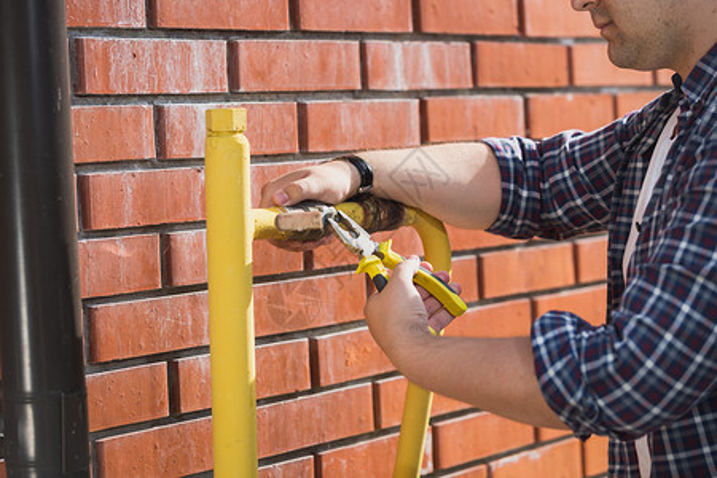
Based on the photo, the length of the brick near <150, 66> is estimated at 0.21 meters.
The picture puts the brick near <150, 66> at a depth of 2.28 meters.
